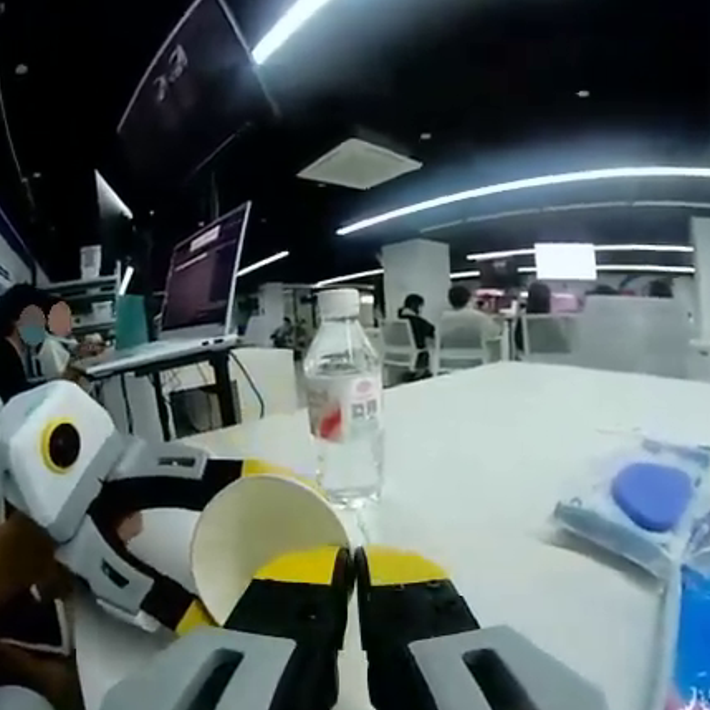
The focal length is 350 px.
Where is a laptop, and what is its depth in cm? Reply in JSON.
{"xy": [202, 272], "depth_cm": 61.5}
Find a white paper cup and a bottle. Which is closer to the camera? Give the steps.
White paper cup: at (265, 517), depth ~ 12.9 cm
Bottle: at (341, 366), depth ~ 25.5 cm
Depths: 12.9 < 25.5
Answer: white paper cup
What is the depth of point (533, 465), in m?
0.33
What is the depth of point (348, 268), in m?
5.10
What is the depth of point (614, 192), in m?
3.00
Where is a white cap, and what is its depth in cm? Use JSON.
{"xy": [335, 302], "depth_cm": 25.5}
